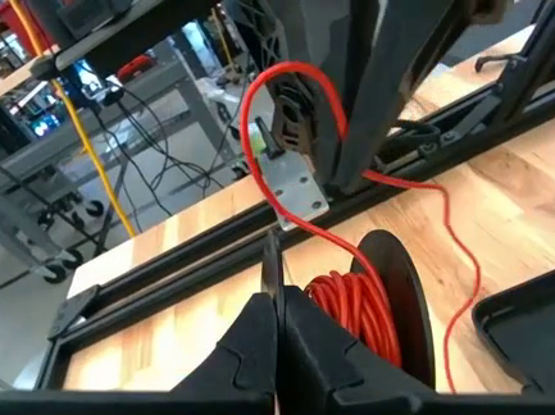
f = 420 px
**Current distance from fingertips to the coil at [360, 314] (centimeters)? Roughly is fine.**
2 cm

